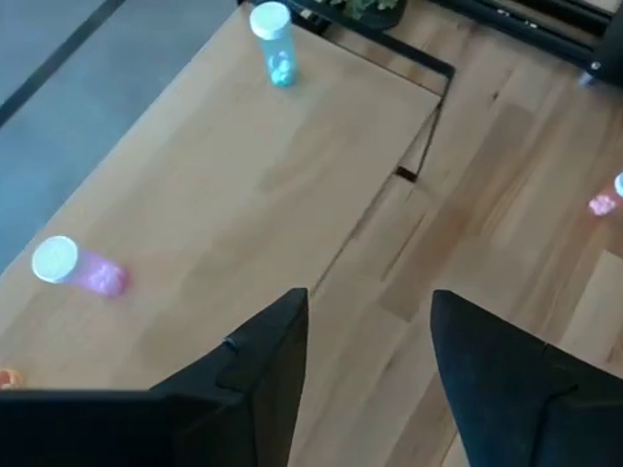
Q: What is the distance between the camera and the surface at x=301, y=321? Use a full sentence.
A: The surface at x=301, y=321 sits 88 mm from the camera.
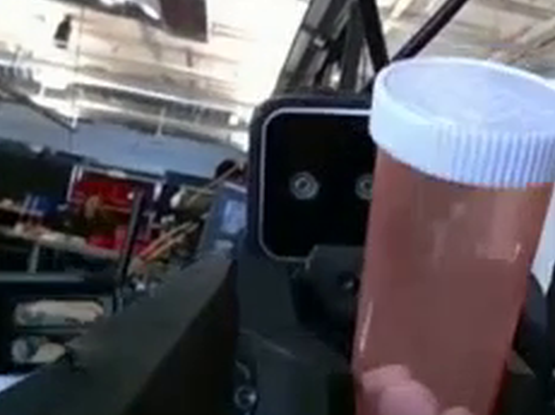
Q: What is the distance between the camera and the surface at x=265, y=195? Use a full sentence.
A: The surface at x=265, y=195 sits 226 mm from the camera.
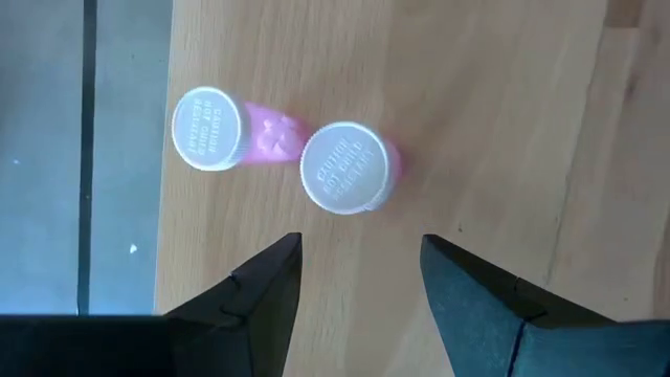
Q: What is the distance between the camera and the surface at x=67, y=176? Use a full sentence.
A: The surface at x=67, y=176 sits 1518 mm from the camera.
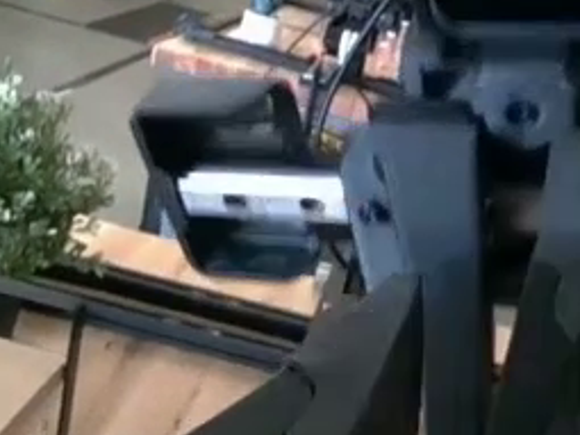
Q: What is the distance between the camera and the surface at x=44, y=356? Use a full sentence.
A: The surface at x=44, y=356 sits 408 mm from the camera.
